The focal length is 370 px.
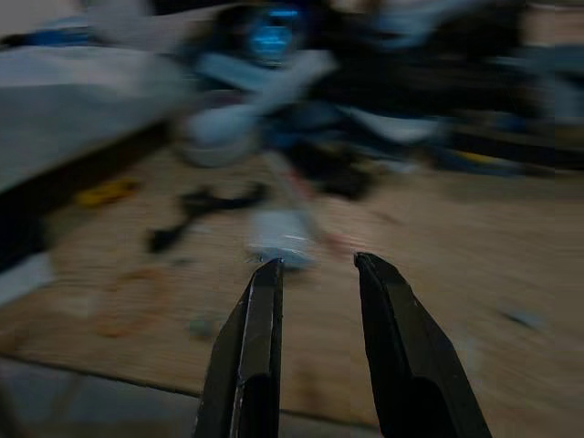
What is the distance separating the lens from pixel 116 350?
0.205 metres

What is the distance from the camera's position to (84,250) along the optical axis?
10.51 inches

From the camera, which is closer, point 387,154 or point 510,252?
point 510,252

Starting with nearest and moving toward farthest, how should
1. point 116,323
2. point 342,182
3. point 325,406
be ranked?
point 325,406, point 116,323, point 342,182

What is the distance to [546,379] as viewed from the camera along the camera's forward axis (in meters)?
0.176

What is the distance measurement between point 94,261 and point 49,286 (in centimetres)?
3.0

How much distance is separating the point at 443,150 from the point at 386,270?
0.765 feet

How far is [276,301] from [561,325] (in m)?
0.186

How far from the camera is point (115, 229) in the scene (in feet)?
0.924

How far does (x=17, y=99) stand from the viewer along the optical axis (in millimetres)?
259

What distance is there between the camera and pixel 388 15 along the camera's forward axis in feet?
1.174

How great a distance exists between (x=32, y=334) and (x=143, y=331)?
0.218 feet

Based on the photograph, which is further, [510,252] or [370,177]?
[370,177]

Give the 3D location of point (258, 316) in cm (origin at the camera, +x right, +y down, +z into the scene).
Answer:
(-0.7, 2.2, 8.1)

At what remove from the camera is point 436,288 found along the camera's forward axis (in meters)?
0.218

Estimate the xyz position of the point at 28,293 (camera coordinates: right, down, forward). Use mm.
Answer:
(-172, 51, 240)

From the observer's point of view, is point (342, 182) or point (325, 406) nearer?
point (325, 406)

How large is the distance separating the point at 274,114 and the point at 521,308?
0.233 meters

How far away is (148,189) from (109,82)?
0.302ft

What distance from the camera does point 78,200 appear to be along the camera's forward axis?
0.311m

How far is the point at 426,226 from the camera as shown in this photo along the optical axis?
10.10 inches

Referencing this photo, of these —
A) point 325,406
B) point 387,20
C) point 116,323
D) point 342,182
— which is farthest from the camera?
point 387,20

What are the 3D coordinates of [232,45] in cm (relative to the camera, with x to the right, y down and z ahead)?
(-5.6, -15.8, 34.5)
